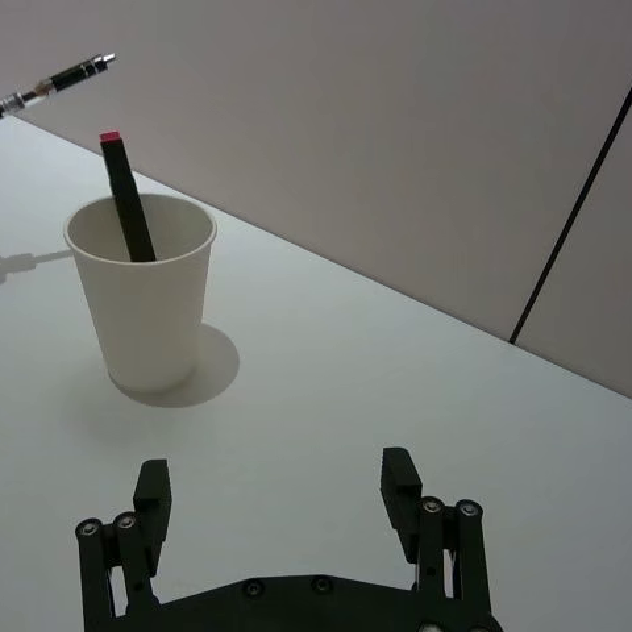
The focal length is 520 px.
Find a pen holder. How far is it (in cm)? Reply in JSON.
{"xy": [150, 307], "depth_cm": 30.6}
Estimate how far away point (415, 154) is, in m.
0.41
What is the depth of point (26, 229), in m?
0.54
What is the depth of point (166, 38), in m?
0.52
